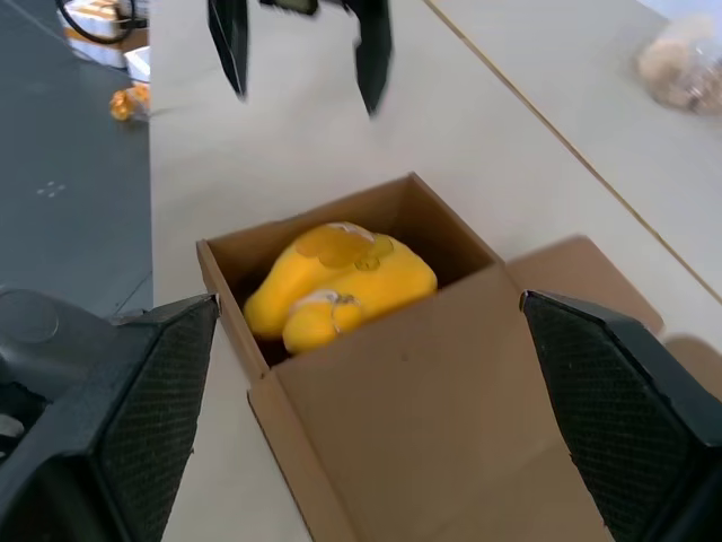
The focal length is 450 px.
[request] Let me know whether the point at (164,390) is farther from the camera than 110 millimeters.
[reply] No
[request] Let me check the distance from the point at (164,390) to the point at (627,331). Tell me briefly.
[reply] My estimate is 76 millimeters.
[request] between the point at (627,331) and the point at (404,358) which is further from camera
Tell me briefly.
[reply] That would be the point at (404,358).
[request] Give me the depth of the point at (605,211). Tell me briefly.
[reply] Approximately 380 millimeters.
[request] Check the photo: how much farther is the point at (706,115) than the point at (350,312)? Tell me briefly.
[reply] Around 279 millimeters, I think.
